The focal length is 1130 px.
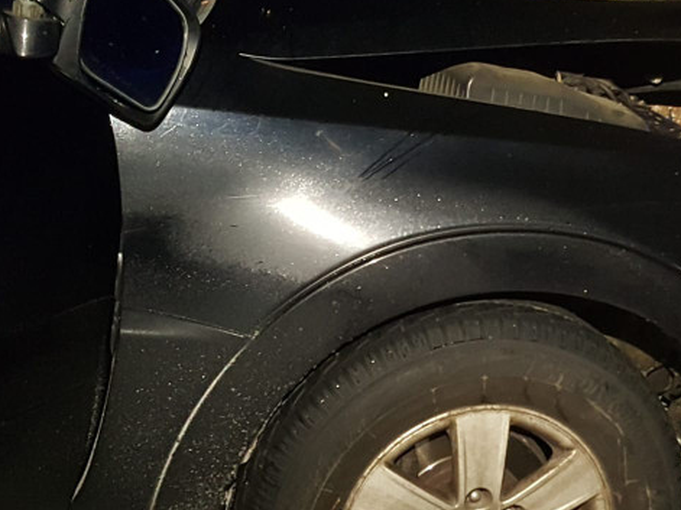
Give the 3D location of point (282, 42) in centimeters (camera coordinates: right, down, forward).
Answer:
(-11, -43, 235)

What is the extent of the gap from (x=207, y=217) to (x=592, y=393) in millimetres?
891

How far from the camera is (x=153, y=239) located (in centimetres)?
226

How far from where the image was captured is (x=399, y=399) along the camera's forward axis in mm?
2311

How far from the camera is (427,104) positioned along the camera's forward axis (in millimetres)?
2337

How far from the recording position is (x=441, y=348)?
91.0 inches

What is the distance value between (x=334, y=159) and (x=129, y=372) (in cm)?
59

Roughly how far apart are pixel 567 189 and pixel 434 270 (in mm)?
337

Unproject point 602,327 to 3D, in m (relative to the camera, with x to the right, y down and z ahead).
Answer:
(0.64, 0.18, 2.69)

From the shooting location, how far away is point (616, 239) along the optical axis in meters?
2.37

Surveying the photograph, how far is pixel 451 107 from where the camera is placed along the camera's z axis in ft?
7.70

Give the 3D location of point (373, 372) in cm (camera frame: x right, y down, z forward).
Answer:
(7, 24, 231)

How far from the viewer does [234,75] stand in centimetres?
229

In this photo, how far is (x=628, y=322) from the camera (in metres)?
2.64

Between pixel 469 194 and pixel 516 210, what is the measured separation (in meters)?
0.11

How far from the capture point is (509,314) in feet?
7.77

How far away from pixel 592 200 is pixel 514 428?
0.53 metres

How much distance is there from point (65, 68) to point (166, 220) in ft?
1.11
